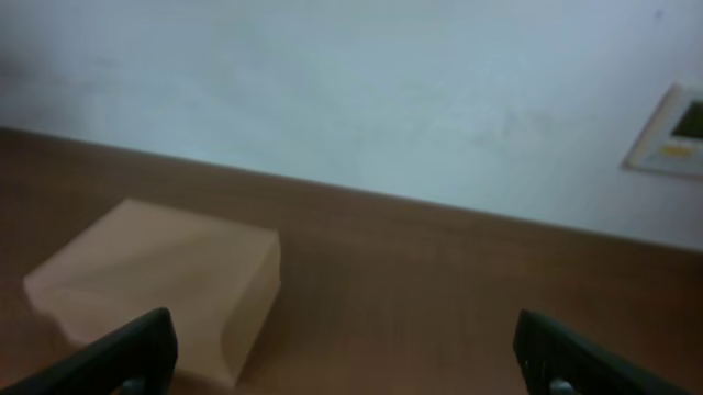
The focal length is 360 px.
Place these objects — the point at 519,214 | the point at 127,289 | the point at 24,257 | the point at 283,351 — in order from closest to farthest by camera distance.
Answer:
the point at 127,289, the point at 283,351, the point at 24,257, the point at 519,214

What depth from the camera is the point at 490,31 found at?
48.4 cm

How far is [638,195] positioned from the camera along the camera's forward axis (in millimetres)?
572

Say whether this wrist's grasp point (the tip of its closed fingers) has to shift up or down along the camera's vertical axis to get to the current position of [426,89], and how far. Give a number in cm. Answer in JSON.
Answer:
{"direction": "up", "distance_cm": 19.8}

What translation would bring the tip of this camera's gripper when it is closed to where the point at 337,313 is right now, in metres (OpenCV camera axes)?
(-0.013, 0.111, 0.349)

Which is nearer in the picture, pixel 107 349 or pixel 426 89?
pixel 107 349

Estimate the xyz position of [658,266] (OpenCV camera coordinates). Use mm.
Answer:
(499, 112, 567)

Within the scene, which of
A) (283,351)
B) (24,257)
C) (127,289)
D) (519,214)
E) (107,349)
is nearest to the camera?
(107,349)

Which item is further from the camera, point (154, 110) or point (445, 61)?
point (154, 110)

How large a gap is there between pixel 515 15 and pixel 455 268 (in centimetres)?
35.6

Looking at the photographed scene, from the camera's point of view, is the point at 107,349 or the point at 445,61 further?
the point at 445,61

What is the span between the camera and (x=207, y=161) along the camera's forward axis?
2.305 ft

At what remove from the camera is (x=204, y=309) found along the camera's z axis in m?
0.314

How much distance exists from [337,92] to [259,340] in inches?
15.04

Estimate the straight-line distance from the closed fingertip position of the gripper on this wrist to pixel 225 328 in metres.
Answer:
0.252

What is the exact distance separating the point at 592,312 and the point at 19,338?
0.693 m

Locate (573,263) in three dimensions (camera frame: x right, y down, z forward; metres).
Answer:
(0.354, 0.106, 0.554)

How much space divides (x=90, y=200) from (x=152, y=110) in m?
0.197

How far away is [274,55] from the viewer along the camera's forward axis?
1.842 feet

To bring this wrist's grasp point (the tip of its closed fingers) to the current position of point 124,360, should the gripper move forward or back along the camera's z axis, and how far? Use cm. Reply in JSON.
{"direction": "back", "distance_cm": 2.2}

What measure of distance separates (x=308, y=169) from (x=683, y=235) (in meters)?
0.657

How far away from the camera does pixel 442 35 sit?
1.637ft

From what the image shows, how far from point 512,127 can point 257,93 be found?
1.370 ft

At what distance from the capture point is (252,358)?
0.387m

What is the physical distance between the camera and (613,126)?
52.0 cm

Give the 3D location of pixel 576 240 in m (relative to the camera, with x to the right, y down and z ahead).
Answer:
(0.387, 0.076, 0.601)

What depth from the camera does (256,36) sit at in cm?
55.0
